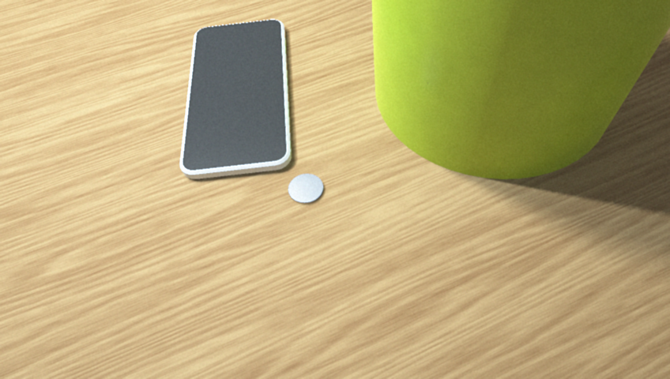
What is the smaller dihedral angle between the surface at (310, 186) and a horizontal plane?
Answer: 0°
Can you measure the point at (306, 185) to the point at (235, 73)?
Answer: 11.4 centimetres
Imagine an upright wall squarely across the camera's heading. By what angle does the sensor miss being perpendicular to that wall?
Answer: 35°
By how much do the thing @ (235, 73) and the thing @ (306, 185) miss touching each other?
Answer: 1.2 centimetres
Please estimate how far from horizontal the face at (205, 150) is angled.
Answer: 0°
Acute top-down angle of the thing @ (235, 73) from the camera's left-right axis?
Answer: 85°
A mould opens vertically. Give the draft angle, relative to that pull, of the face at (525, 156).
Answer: 2°
